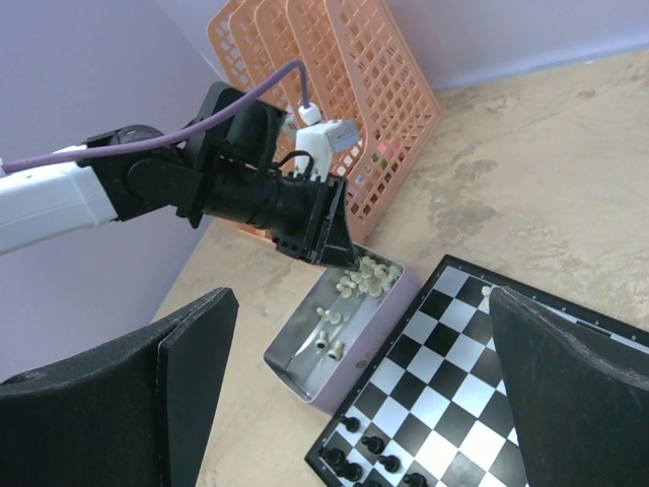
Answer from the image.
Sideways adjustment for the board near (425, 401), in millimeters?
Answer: Estimate: 61 mm right.
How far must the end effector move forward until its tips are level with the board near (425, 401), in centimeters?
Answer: 7.6 cm forward.
